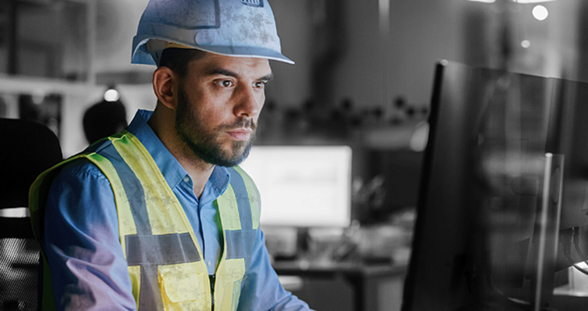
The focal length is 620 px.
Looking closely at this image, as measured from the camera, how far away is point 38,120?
2.72 meters

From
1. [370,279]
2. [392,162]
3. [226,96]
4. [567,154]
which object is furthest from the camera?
[392,162]

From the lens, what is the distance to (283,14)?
3156 mm

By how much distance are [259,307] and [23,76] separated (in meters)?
2.05

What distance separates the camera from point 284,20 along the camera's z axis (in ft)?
10.4

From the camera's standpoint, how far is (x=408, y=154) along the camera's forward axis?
3152 mm

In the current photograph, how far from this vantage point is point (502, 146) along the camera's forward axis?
0.87 m

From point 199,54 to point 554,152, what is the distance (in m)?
0.57

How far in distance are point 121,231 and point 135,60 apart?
346 millimetres

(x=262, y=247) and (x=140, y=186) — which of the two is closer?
(x=140, y=186)

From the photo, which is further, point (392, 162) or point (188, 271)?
point (392, 162)

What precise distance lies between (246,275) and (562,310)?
55 centimetres

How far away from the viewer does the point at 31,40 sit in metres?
2.81

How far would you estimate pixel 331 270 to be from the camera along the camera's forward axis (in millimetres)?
2518

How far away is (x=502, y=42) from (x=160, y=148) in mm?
2486

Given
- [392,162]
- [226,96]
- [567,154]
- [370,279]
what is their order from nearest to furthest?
1. [567,154]
2. [226,96]
3. [370,279]
4. [392,162]

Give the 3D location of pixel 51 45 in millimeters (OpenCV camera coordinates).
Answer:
(-1125, -510, 2865)

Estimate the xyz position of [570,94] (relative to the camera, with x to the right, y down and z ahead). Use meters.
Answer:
(0.40, -0.09, 0.90)

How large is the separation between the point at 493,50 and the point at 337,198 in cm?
113

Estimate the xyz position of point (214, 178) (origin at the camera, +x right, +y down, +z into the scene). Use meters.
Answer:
(-0.15, 0.04, 1.15)

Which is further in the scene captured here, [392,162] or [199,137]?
[392,162]

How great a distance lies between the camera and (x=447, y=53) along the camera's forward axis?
3.17 m

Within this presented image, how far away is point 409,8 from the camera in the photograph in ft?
10.5
